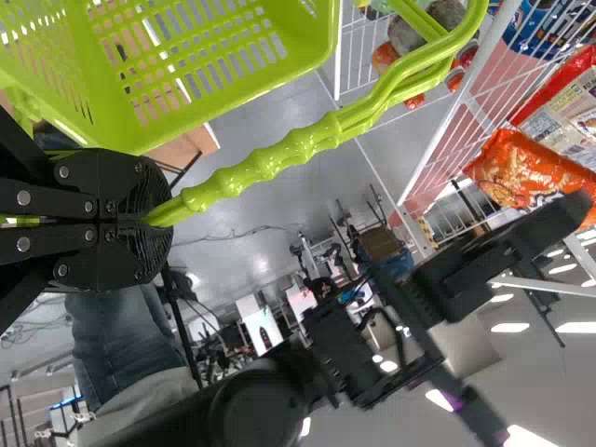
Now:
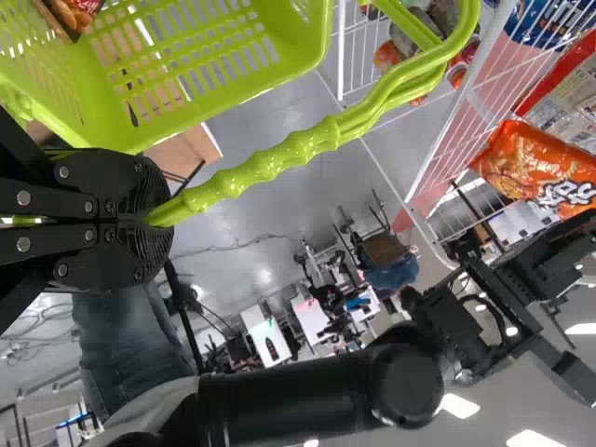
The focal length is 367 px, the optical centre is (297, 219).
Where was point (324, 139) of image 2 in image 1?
moved
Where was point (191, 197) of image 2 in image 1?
moved
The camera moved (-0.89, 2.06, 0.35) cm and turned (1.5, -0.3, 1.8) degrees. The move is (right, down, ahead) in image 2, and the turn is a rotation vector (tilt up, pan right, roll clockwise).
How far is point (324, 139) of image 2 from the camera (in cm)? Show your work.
Match in image 1: it moved, so can't triangulate
Estimated depth ≈ 17.9 cm
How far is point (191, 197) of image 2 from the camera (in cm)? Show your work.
Match in image 1: it moved, so can't triangulate
Estimated depth ≈ 17.4 cm
